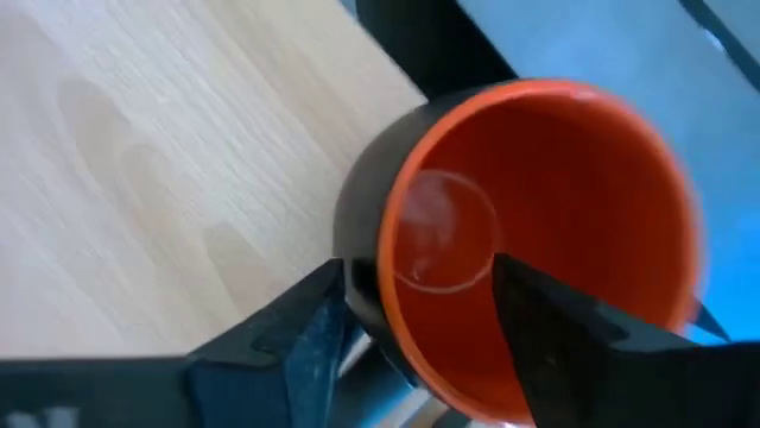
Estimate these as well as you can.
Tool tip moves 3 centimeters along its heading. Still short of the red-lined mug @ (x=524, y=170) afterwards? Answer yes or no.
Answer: Yes.
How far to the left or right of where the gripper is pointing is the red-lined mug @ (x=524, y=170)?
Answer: Right: 4.7 centimeters.
